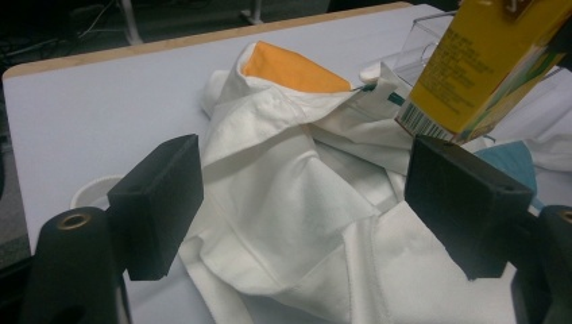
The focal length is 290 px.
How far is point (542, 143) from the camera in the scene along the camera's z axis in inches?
12.24

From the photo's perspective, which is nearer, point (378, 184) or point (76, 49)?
point (378, 184)

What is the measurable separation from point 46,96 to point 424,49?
1.460 ft

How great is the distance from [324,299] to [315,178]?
0.078 metres

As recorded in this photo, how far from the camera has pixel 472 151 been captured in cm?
26.0

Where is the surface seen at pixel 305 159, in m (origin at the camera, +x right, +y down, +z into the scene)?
(0.015, -0.001, 0.212)

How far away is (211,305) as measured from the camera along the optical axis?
0.612ft

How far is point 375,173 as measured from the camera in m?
0.290

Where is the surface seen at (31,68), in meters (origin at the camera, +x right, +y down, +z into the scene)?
(-0.311, -0.115, 0.357)

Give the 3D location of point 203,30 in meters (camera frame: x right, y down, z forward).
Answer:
(-0.495, -0.796, 1.765)

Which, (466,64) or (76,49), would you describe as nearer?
(466,64)

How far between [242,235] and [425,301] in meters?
0.128

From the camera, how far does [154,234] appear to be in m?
0.072

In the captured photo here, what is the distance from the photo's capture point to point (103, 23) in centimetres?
159.2

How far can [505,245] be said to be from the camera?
73mm

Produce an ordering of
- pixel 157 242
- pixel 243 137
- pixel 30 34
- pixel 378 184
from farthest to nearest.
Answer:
pixel 30 34 → pixel 378 184 → pixel 243 137 → pixel 157 242

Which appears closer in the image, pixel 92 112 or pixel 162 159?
pixel 162 159

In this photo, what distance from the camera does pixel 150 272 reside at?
7.5 centimetres

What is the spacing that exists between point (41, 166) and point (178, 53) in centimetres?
22.0

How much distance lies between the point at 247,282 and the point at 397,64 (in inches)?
14.51

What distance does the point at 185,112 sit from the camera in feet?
1.037

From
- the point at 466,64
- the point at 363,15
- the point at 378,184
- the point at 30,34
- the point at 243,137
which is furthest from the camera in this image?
the point at 30,34

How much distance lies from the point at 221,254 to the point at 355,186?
5.41 inches
